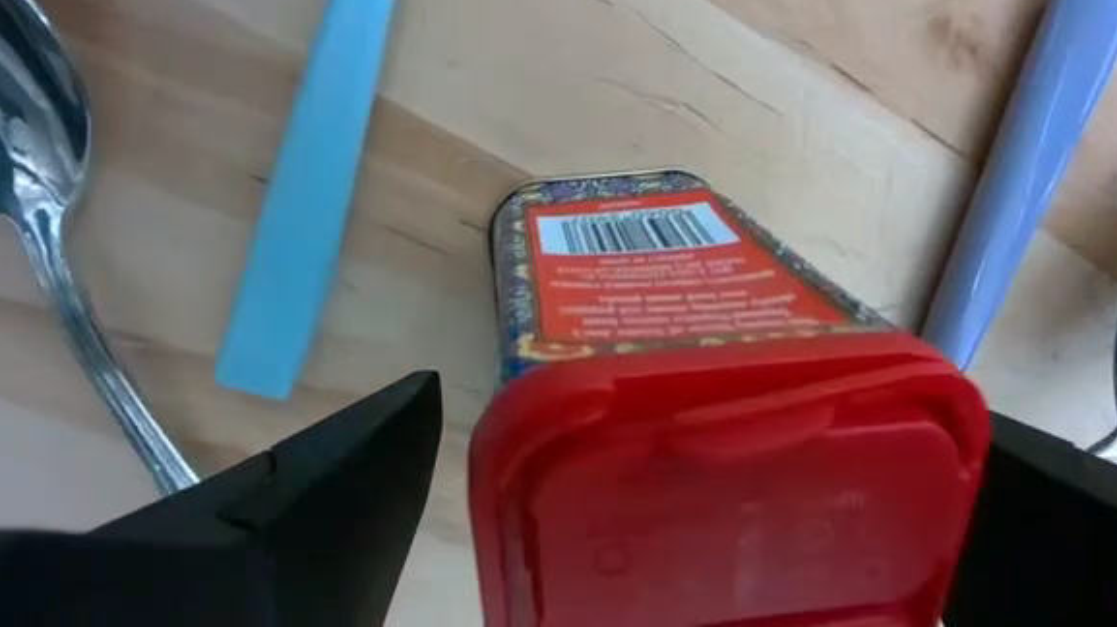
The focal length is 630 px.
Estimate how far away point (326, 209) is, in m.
0.114
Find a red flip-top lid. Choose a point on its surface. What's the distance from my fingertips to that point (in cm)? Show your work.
Where the fingertips would meet: at (650, 394), depth ≈ 11.0 cm
Red flip-top lid: at (726, 484), depth ≈ 5.5 cm
Ahead = object depth - fingertip depth = 5.5 - 11.0 = -5.5 cm
Right of the fingertips ≈ 0.2 cm
Down from the fingertips ≈ -0.1 cm
Total distance = √(ahead² + right² + down²) = √((-5.5)² + 0.2² + (-0.1)²) = 5.5 cm
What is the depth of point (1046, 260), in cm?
14.1
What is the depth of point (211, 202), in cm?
11.9
